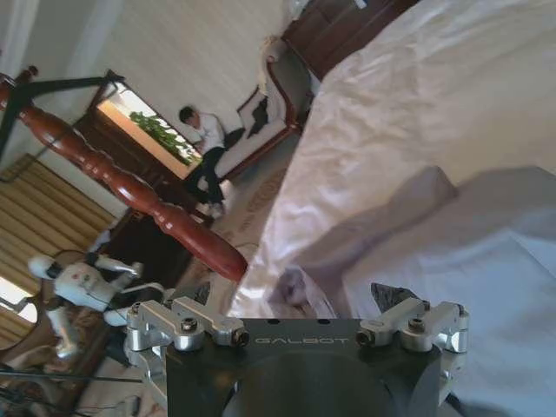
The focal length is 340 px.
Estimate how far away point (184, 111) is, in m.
4.239
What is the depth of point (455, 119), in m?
0.657
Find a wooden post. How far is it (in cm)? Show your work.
Pixel: (215, 252)
Edge pixels: (125, 202), (141, 180)
Apparent span = √((141 - 125)² + (202 - 180)²) = 27 px
Physical span ≈ 7.9 cm
Distance from the camera = focal length × physical span / apparent span = 340 × 7.9 / 27 = 99.5 cm
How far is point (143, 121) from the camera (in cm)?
496.7
